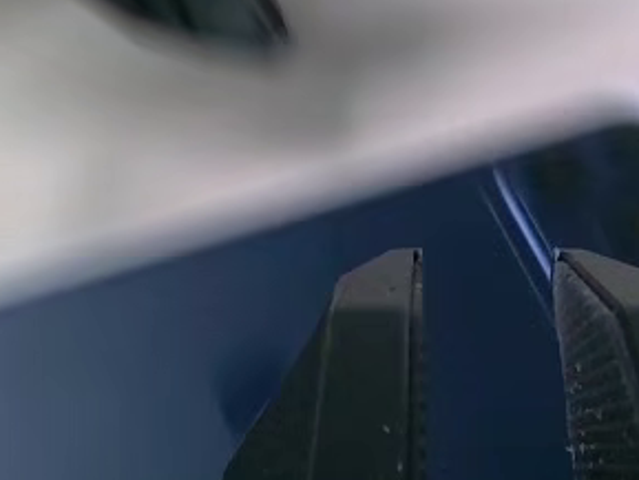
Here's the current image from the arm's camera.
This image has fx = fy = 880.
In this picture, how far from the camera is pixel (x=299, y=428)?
It's roughly 68 millimeters from the lens.
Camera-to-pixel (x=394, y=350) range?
Close to 73 millimeters.
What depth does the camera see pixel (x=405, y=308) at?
I'd say 79 millimeters.
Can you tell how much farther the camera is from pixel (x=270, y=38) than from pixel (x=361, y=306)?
by 104 millimeters
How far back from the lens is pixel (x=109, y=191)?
Depth: 219 millimeters.
